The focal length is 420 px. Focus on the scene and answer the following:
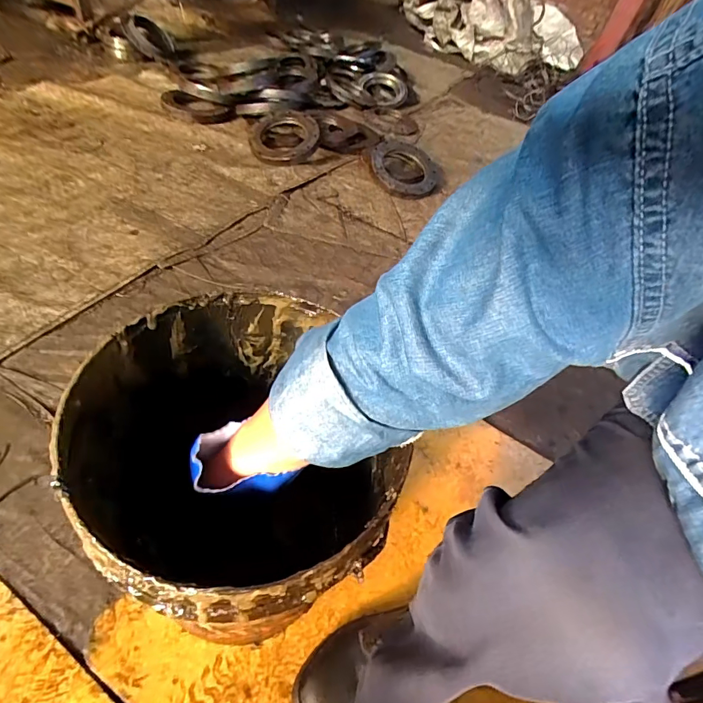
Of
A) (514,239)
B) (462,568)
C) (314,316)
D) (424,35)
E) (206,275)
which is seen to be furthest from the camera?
(424,35)

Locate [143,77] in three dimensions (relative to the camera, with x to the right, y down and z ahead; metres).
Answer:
(-0.696, -0.916, 1.420)

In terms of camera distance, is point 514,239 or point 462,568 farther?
point 462,568

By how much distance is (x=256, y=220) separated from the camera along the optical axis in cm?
106.6

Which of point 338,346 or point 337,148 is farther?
point 337,148

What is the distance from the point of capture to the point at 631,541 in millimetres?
210

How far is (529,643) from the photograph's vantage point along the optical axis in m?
0.209

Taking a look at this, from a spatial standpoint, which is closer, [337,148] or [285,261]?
[285,261]

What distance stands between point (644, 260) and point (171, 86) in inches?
62.05

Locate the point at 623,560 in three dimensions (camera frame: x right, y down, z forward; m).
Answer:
(0.130, 0.100, 0.203)

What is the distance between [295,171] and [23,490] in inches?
37.16

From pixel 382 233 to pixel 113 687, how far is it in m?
1.015

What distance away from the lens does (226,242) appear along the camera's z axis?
1009 millimetres

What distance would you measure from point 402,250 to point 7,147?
1.166m

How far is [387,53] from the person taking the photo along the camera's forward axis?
154.7 cm

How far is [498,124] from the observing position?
64.99 inches

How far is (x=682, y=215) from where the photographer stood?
0.137 metres

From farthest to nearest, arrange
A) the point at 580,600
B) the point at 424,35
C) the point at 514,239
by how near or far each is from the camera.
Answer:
the point at 424,35
the point at 580,600
the point at 514,239

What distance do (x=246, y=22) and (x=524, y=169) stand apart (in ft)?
6.433

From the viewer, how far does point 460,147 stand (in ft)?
4.811

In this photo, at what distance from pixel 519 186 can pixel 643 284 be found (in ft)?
0.196

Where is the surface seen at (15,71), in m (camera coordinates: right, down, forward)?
(-1.184, -0.986, 1.496)

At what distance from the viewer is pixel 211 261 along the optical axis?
3.192 feet
